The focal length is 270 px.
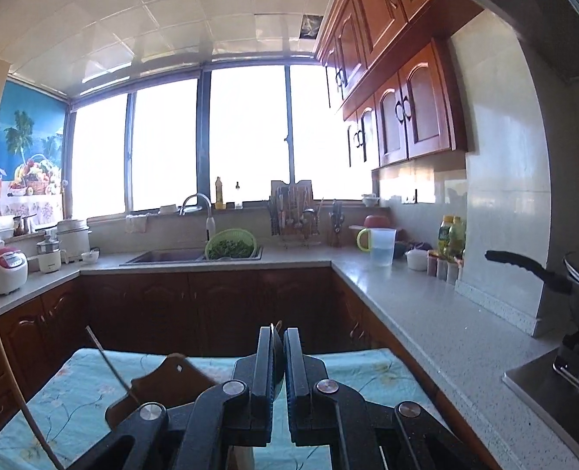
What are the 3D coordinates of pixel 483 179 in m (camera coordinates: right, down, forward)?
(0.572, -0.182, 0.628)

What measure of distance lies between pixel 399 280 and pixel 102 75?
2573 mm

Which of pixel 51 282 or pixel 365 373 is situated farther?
pixel 51 282

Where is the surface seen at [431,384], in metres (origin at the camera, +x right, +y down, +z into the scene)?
(0.279, 0.276, 0.402)

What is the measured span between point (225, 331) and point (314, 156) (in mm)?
1379

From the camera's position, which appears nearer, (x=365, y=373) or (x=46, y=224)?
(x=365, y=373)

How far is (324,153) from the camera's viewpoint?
6.429 feet

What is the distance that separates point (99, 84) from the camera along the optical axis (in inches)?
65.82

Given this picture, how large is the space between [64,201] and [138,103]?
108.1 cm

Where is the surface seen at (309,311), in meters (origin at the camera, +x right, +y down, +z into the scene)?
(0.105, 0.381, 1.309)

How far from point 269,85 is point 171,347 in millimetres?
1963

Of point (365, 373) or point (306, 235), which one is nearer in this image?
point (365, 373)

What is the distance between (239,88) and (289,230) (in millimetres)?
1225

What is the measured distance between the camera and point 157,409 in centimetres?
5.4

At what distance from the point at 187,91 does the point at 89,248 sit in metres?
1.44

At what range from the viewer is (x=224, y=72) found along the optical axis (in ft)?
6.04

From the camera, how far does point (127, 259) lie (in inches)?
55.95

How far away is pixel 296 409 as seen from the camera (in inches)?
2.45

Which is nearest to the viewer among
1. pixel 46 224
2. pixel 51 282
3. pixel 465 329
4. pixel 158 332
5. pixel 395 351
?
pixel 465 329

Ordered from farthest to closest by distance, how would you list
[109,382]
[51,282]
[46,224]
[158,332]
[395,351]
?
[46,224] → [158,332] → [51,282] → [395,351] → [109,382]

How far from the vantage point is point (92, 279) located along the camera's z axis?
1.19 m

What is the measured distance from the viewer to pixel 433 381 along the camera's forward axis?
400mm

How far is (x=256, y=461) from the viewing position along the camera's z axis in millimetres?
261
